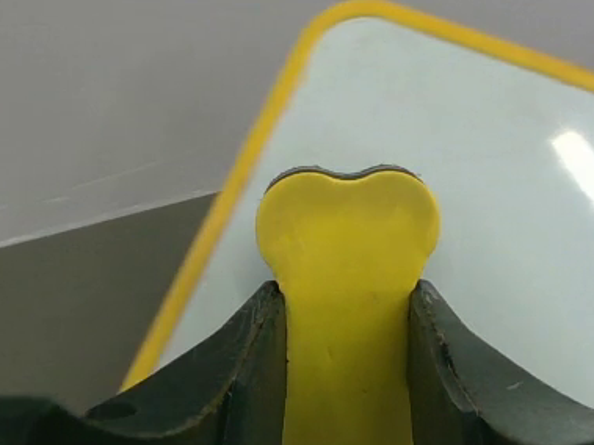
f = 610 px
Out of the yellow eraser at (x=348, y=295) and the surface at (x=281, y=165), closest to the camera is the yellow eraser at (x=348, y=295).
The distance between the camera and the surface at (x=348, y=334) comes out to 5.3 inches.
Of the two, the surface at (x=141, y=231) and the surface at (x=488, y=231), the one nearest the camera is the surface at (x=488, y=231).
The Euclidean distance from the yellow eraser at (x=348, y=295) to the surface at (x=348, y=334) measures 0.3 inches.
The photo places the surface at (x=480, y=260) at a depth of 6.1 inches.
The estimated distance from the surface at (x=141, y=231) to the surface at (x=480, y=260) is 8.0 inches.
Of the two, the surface at (x=265, y=166) and the surface at (x=466, y=329), the one nearest the camera is the surface at (x=466, y=329).
